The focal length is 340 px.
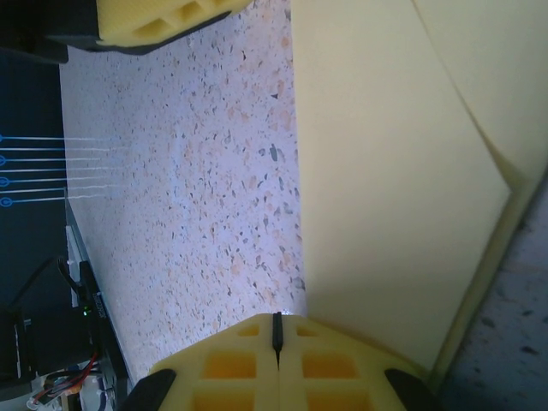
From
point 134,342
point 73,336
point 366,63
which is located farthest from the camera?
point 73,336

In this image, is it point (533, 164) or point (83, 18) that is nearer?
point (533, 164)

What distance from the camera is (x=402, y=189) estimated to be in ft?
0.214

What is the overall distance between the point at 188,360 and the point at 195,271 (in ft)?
0.304

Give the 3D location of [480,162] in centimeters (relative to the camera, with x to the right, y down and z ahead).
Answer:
(3.3, -0.8, 5.4)

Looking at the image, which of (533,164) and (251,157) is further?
(251,157)

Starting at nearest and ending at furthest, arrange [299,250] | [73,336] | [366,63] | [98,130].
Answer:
[366,63] → [299,250] → [98,130] → [73,336]

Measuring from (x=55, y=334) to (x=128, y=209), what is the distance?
0.692ft

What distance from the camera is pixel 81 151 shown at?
39.4cm

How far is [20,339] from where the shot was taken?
337mm

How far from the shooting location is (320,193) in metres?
0.083

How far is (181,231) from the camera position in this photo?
16.4cm

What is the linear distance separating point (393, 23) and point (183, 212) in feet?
0.403

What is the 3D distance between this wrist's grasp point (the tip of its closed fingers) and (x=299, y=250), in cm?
2.4

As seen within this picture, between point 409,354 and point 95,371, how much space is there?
451 millimetres

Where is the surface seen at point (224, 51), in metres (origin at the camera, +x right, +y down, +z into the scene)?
(-0.017, -0.054, 0.115)

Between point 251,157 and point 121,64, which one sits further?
point 121,64

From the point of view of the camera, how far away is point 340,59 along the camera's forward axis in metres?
0.074

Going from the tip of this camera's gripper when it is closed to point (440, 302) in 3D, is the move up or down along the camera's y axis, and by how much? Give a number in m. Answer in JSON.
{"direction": "up", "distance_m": 0.017}

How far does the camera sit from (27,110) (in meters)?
0.510

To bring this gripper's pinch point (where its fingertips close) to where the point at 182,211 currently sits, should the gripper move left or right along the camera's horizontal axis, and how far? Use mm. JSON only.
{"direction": "left", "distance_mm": 46}

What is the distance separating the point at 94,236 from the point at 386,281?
394 mm

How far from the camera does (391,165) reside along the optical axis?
67 millimetres

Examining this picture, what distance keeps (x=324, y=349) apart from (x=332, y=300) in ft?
0.053

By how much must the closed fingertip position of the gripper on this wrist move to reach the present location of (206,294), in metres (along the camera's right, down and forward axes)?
(-0.032, 0.003, 0.056)

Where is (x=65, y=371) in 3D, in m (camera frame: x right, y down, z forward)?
(-0.231, 0.179, 0.366)

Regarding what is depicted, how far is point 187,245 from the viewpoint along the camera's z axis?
160mm
